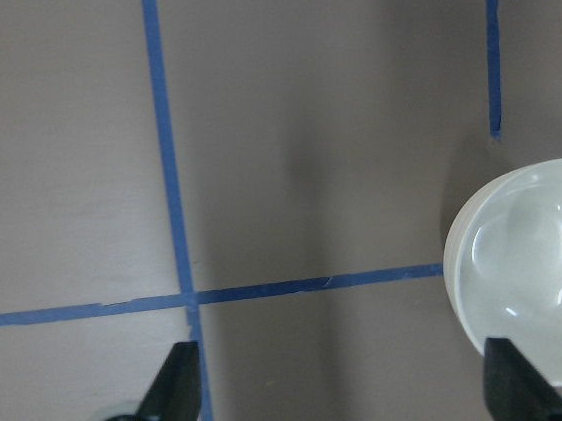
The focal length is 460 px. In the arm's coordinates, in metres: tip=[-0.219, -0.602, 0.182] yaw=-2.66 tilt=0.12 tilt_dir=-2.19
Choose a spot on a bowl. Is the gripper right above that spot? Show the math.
Bowl: at (532, 248)
Spot straight below the gripper: (293, 246)
Gap right in the image ~ 0.188 m
Gap up in the image ~ -0.010 m
Image right, in the arm's axes = (cos(yaw), sin(yaw)) = (cos(-2.66), sin(-2.66)) = (-0.886, -0.463)
Image up, in the arm's axes = (-sin(yaw), cos(yaw)) = (0.463, -0.886)
Move = gap right * image right + gap up * image up = 0.188 * (-0.886, -0.463) + (-0.010) * (0.463, -0.886) = (-0.171, -0.078) m
Goal = tip + move = (-0.219, -0.602) + (-0.171, -0.078) = (-0.390, -0.680) m
Distance to move = sqrt((-0.171)**2 + (-0.078)**2) = 0.188 m
Lined up (within 0.02 m)? 0.188 >= 0.02, so no
